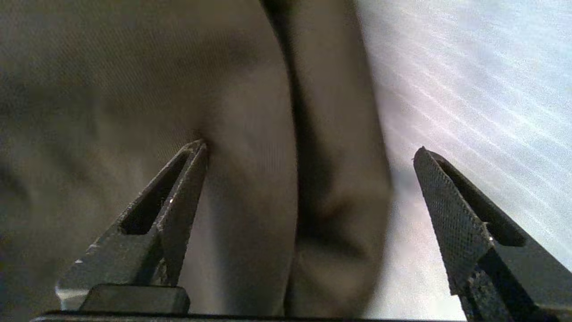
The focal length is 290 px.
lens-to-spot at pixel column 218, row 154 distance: 4 inches
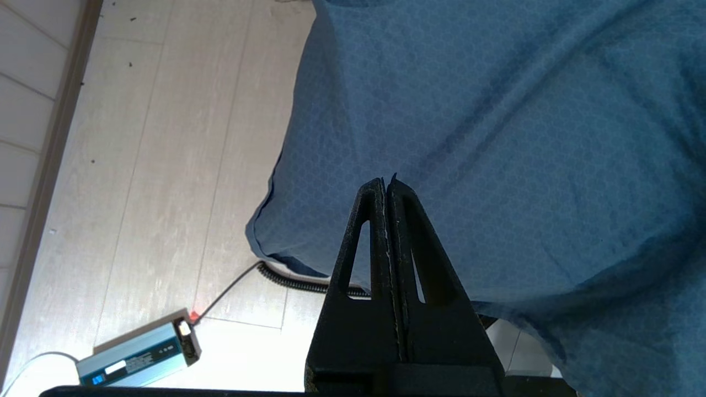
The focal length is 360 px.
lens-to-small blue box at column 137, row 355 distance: 34 inches
